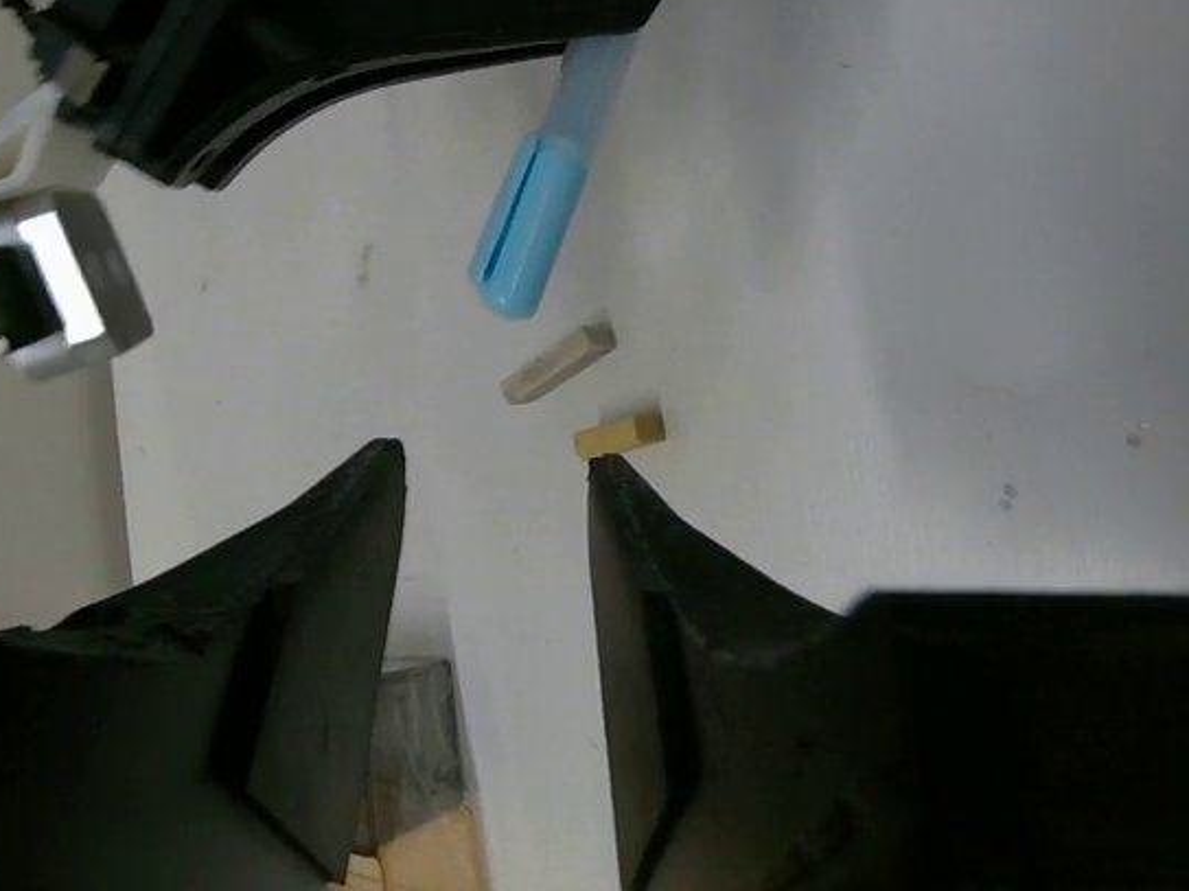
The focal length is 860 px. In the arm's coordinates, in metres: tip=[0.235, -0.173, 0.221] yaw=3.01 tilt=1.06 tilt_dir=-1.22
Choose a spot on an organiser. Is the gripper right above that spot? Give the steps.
Organiser: pixel (401, 771)
Spot straight below the gripper: (885, 422)
Gap right in the picture ~ -0.206 m
Gap up in the picture ~ -0.174 m
Picture right, in the arm's axes = (cos(yaw), sin(yaw)) = (cos(3.01), sin(3.01)) = (-0.991, 0.131)
Picture up, in the arm's axes = (-sin(yaw), cos(yaw)) = (-0.131, -0.991)
Move = gap right * picture right + gap up * picture up = -0.206 * (-0.991, 0.131) + (-0.174) * (-0.131, -0.991) = (0.227, 0.145) m
New position = tip + move = (0.235, -0.173) + (0.227, 0.145) = (0.462, -0.028) m
Distance to move = sqrt(0.227**2 + 0.145**2) = 0.269 m
Lined up (within 0.02 m)? 0.269 >= 0.02, so no
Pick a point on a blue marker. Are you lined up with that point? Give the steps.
Blue marker: pixel (561, 169)
Spot straight below the gripper: (885, 422)
Gap right in the picture ~ -0.024 m
Gap up in the picture ~ 0.064 m
Picture right, in the arm's axes = (cos(yaw), sin(yaw)) = (cos(3.01), sin(3.01)) = (-0.991, 0.131)
Picture up, in the arm's axes = (-sin(yaw), cos(yaw)) = (-0.131, -0.991)
Move = gap right * picture right + gap up * picture up = -0.024 * (-0.991, 0.131) + 0.064 * (-0.131, -0.991) = (0.015, -0.067) m
New position = tip + move = (0.235, -0.173) + (0.015, -0.067) = (0.250, -0.240) m
Distance to move = sqrt(0.015**2 + (-0.067)**2) = 0.069 m
Lined up (within 0.02 m)? 0.069 >= 0.02, so no
